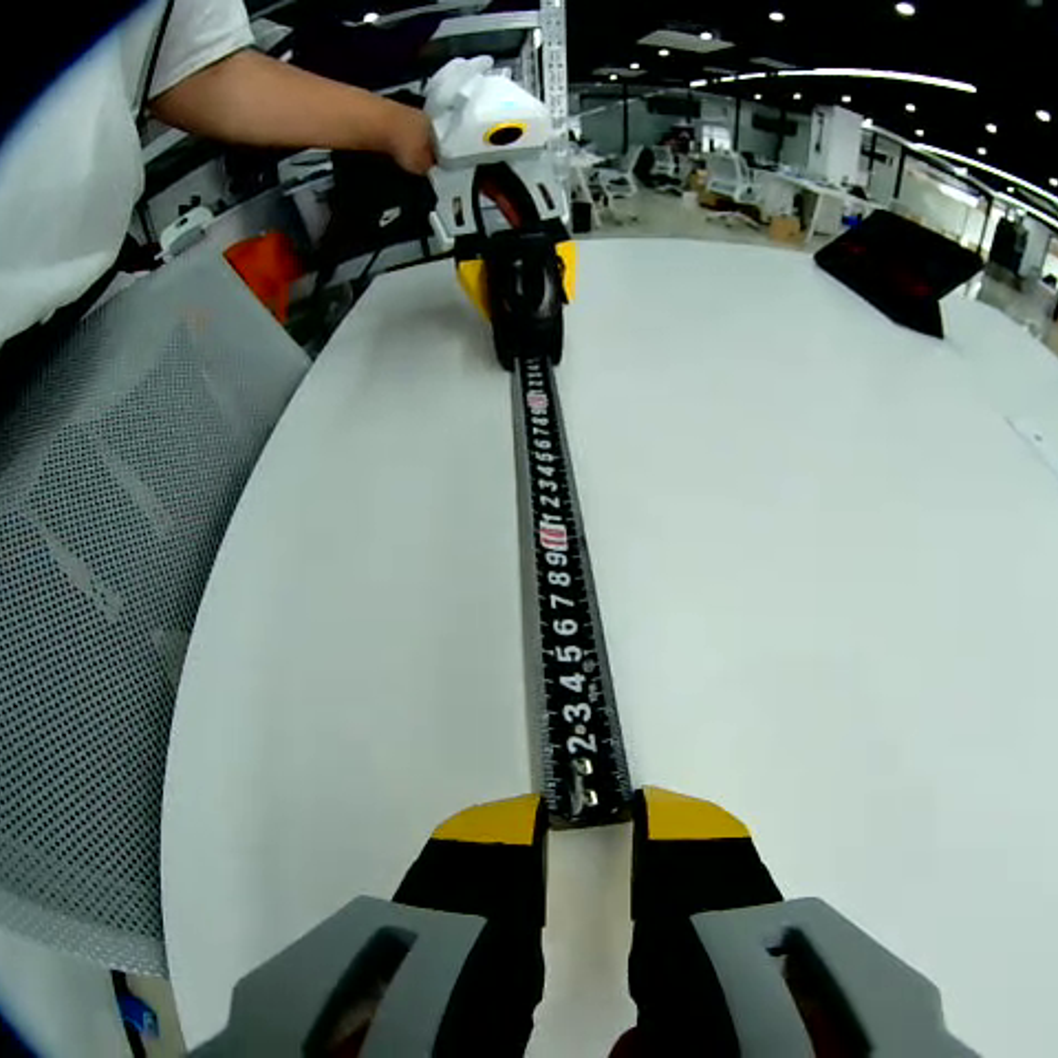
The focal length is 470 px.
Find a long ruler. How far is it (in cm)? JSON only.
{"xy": [587, 787], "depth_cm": 10.9}
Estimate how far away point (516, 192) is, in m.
0.264
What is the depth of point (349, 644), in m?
0.155
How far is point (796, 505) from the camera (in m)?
0.199
